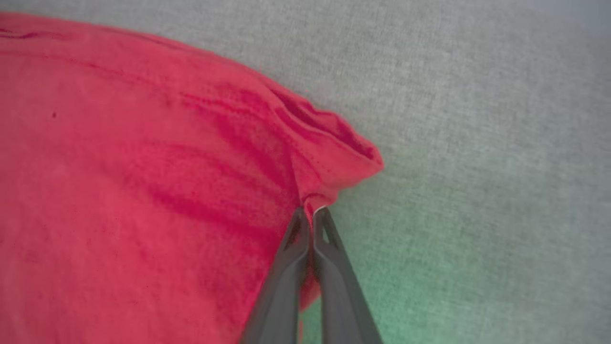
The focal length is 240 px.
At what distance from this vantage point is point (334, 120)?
10.3 centimetres

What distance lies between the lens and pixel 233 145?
109mm

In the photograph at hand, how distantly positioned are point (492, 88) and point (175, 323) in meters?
0.184

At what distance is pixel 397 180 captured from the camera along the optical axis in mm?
110

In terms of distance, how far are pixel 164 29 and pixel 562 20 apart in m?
0.219

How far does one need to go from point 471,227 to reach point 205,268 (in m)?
0.121

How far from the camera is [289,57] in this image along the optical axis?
11.6 centimetres

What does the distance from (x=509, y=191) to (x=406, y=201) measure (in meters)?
0.050

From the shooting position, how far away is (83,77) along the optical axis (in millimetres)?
113

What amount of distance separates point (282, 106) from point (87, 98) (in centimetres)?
9.9

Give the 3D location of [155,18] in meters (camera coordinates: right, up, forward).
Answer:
(-0.078, 0.079, 0.118)

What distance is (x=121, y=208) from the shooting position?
10.6 cm

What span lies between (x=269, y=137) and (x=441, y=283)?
10.2 centimetres

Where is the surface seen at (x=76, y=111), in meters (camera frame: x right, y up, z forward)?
(-0.113, 0.030, 0.111)

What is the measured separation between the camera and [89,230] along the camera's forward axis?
10.5cm

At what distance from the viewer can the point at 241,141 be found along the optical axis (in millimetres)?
109

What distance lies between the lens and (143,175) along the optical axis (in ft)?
0.353

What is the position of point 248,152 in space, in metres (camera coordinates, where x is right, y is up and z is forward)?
(-0.026, 0.008, 0.108)
